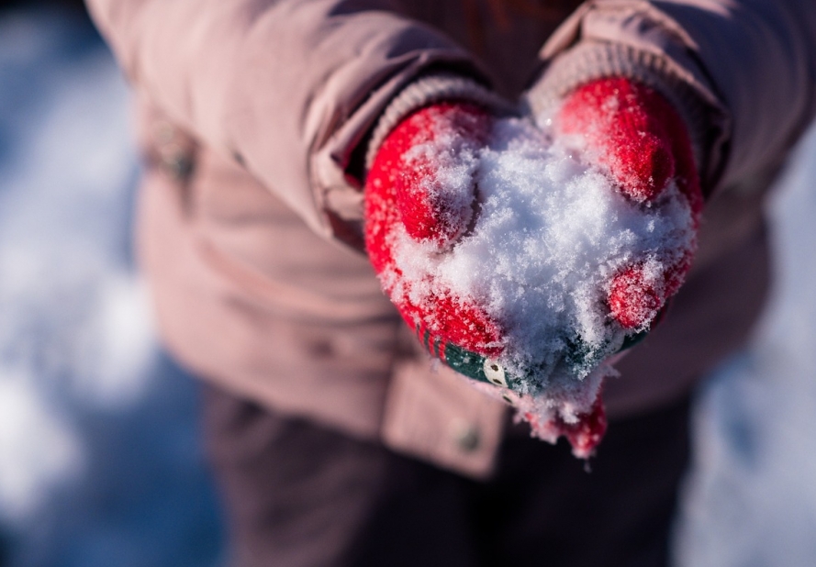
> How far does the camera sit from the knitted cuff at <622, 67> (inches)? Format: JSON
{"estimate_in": 18.3}
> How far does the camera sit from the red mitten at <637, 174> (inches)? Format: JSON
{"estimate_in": 16.7}
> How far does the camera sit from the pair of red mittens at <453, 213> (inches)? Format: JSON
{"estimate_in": 16.5}
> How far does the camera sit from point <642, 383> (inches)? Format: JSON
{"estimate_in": 27.4}
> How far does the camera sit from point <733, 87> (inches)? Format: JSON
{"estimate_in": 19.0}
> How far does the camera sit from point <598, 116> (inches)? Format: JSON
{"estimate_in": 17.6}
